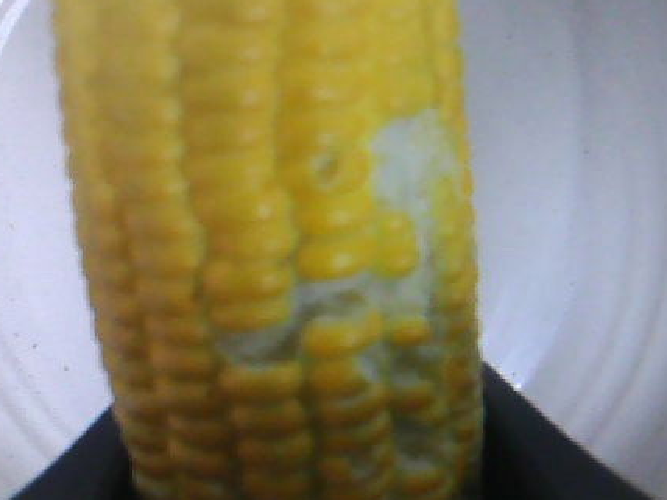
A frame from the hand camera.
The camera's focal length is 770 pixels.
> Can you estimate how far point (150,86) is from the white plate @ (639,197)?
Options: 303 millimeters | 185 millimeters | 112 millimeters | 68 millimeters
112 millimeters
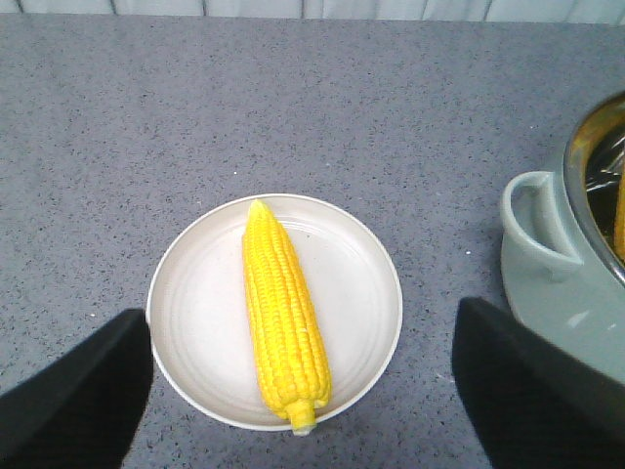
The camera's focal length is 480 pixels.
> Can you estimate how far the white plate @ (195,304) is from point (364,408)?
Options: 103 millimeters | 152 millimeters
152 millimeters
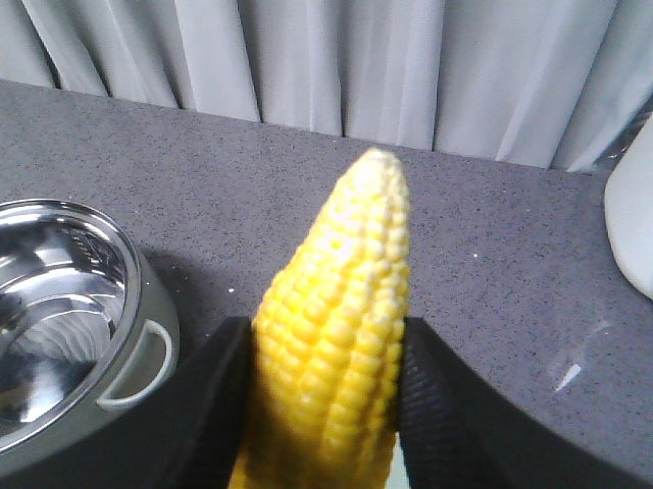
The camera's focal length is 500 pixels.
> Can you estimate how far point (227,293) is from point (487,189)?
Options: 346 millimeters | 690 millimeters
346 millimeters
